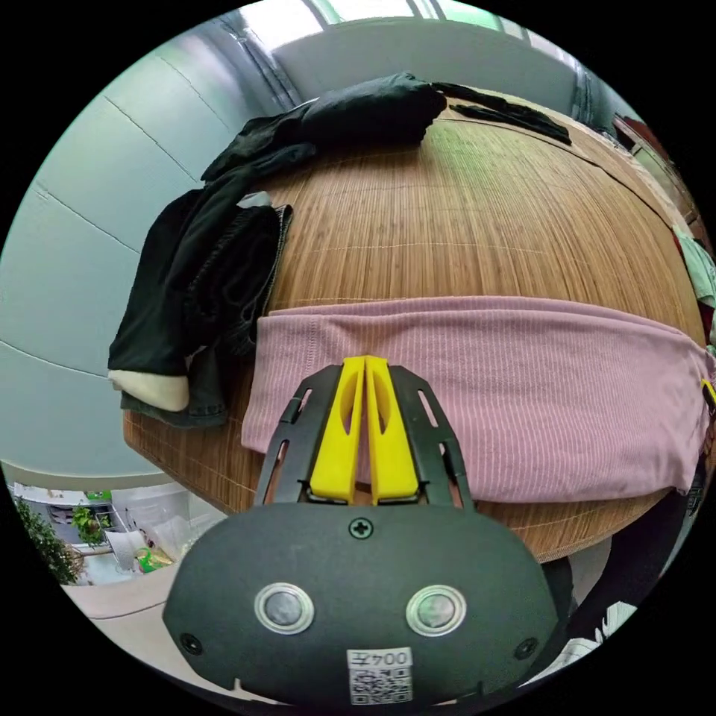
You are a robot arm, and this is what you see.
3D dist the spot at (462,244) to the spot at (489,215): 0.072 m
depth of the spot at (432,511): 0.050 m
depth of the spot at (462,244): 0.192 m
